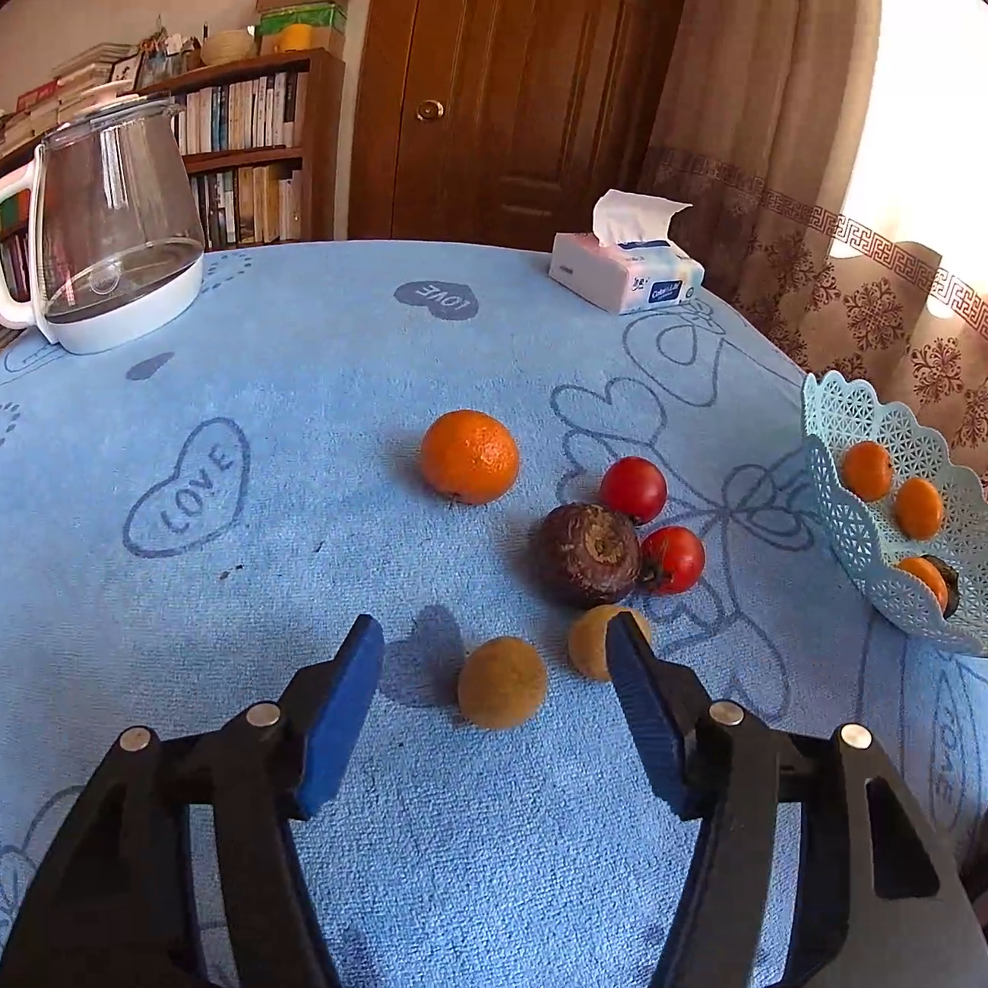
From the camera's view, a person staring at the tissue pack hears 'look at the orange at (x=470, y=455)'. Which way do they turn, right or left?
left
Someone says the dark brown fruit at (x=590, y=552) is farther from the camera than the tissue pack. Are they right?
no
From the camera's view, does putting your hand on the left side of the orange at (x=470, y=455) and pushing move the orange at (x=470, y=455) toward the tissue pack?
yes
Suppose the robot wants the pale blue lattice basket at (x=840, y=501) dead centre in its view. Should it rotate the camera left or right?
right
